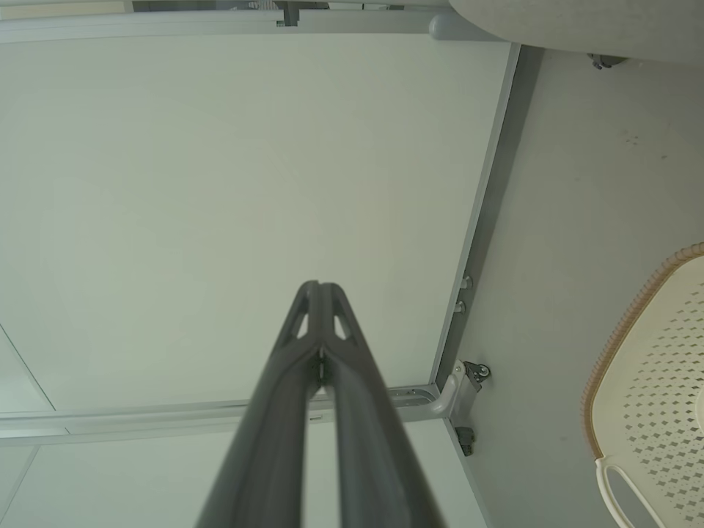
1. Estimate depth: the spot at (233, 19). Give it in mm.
586 millimeters
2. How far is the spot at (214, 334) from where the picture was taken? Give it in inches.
37 inches
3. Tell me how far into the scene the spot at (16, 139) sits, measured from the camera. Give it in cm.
60 centimeters
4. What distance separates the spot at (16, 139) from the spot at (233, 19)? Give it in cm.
47 centimeters
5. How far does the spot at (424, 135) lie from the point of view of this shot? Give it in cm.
75 centimeters
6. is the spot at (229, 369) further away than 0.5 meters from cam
yes
